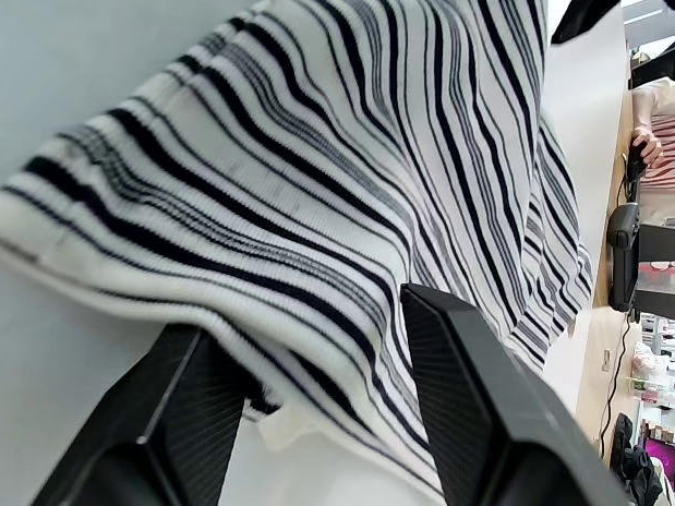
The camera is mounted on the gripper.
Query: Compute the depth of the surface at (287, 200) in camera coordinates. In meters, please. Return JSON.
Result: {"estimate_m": 0.088}
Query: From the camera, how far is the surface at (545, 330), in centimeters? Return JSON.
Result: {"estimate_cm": 25.1}
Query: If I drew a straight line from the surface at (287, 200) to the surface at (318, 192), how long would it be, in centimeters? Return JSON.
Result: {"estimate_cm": 1.0}
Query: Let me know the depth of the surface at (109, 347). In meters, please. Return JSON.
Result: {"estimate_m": 0.073}
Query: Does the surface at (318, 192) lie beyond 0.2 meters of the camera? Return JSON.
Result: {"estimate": false}
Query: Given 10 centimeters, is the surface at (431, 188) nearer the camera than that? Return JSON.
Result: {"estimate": false}
